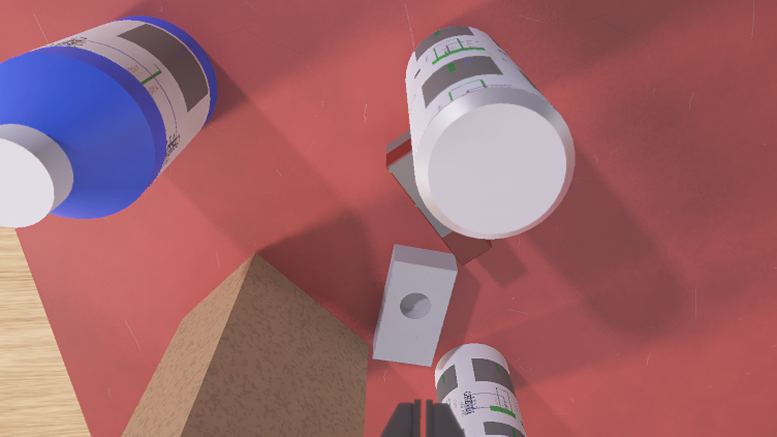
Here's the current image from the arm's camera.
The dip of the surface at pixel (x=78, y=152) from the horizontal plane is 55°.
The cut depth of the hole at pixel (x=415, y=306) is 0.4 in.
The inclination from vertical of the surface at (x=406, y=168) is 90°.
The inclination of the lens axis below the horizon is 64°.
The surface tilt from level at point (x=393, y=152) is 90°.
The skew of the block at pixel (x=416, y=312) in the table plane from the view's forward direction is 11°.
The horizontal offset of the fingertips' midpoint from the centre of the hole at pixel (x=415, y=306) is 4.5 in.
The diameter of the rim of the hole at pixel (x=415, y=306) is 0.7 in.
